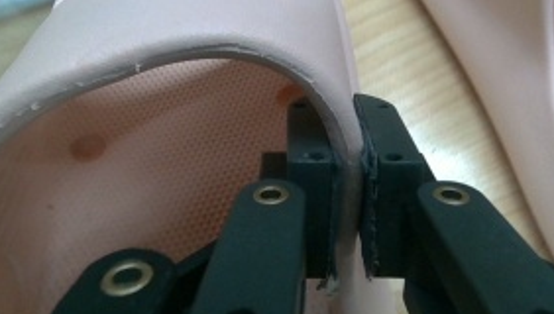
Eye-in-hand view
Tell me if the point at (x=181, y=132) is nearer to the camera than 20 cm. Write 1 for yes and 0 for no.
1
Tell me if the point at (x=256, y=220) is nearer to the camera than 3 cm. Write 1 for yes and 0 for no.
0
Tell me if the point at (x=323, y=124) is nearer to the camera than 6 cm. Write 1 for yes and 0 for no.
0
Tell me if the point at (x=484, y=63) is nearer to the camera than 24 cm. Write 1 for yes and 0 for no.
1
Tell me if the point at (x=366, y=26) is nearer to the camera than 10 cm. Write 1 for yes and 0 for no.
0
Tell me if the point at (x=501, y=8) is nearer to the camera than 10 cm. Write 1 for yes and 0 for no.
0
